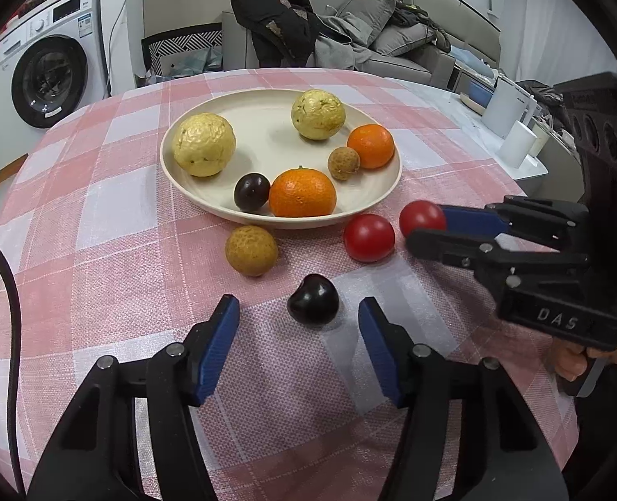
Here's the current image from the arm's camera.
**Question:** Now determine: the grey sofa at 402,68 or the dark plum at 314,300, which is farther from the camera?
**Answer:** The grey sofa is the more distant one.

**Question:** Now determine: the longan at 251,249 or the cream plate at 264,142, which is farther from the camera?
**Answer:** The cream plate is the more distant one.

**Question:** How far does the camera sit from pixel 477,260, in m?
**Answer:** Somewhere near 0.107 metres.

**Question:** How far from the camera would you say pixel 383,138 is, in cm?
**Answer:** Roughly 18.5 centimetres from the viewpoint.

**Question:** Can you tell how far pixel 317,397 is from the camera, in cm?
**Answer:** Roughly 10.9 centimetres.

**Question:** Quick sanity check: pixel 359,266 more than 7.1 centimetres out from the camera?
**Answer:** Yes

